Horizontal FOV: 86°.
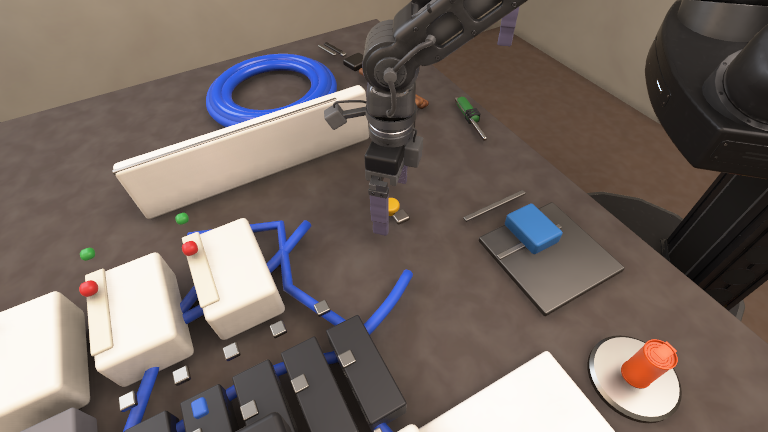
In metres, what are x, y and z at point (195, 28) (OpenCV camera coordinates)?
(-0.838, -0.834, 1.847)

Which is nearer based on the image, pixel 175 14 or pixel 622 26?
pixel 175 14

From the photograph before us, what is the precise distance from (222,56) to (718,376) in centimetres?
211.6

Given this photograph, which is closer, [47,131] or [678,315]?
[678,315]

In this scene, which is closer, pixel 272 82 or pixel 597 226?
pixel 597 226

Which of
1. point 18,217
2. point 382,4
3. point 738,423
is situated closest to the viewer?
point 738,423

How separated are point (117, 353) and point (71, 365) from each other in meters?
0.073

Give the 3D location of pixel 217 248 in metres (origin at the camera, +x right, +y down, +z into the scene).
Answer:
(-0.239, 0.047, 0.595)

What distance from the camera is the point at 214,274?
0.567m

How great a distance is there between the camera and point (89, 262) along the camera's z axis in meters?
0.692

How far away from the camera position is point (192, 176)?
727 millimetres

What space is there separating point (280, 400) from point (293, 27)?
1971mm

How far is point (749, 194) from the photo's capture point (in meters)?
0.898

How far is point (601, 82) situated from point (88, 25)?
7.851ft

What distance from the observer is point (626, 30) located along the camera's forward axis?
1.971m

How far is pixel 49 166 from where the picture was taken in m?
0.852

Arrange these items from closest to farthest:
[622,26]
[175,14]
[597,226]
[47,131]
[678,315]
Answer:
[678,315], [597,226], [47,131], [175,14], [622,26]

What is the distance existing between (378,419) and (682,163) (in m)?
1.945

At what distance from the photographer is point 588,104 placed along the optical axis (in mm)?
2122

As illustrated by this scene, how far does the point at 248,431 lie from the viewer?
0.416 m

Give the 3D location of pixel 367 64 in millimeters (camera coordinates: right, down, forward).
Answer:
(-19, -175, 481)

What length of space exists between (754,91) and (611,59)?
5.768ft

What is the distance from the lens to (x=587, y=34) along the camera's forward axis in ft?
7.100
